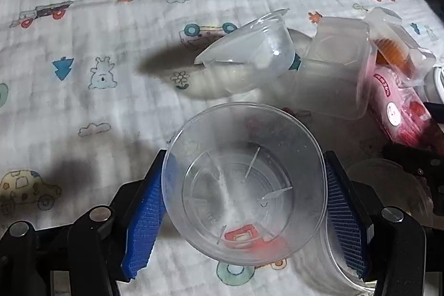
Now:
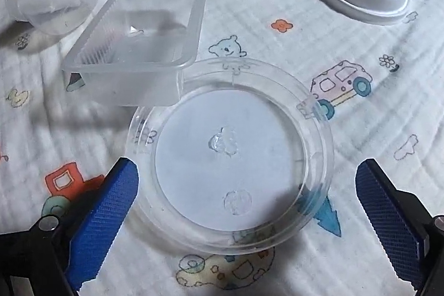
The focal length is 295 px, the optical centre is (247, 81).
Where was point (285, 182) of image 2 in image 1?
hidden
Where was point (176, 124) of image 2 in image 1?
hidden
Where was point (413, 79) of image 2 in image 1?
out of view
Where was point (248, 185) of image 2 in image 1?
hidden
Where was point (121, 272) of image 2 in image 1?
out of view
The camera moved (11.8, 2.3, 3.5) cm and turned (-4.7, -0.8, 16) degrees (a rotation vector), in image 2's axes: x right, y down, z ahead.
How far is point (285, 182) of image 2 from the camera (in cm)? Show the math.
In image 1: hidden, so can't triangulate
Estimated depth: about 13.6 cm
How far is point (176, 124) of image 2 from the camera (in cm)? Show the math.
In image 1: hidden, so can't triangulate
Estimated depth: about 14.8 cm
